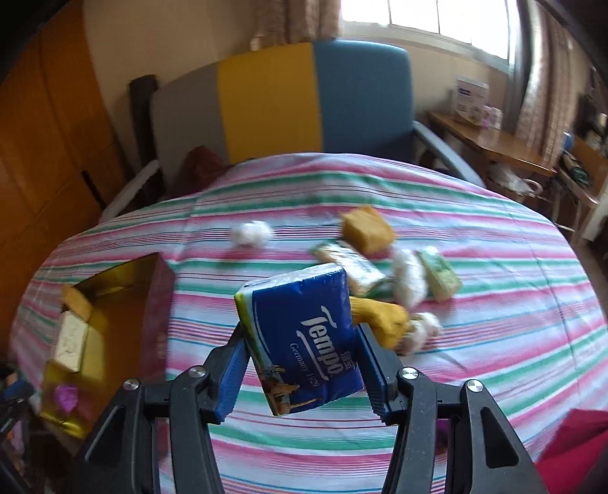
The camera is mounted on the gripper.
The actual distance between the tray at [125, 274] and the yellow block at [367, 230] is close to 398 mm.
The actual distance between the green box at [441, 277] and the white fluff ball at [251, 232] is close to 271 mm.
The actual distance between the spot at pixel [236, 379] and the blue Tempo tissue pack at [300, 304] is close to 42 mm.
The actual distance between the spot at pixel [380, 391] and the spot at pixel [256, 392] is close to 193 mm.
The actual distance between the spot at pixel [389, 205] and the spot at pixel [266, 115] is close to 651 mm.
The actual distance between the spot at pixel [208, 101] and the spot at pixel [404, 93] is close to 765 mm.
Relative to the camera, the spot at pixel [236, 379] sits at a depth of 85 mm.
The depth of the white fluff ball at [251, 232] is 338 mm.
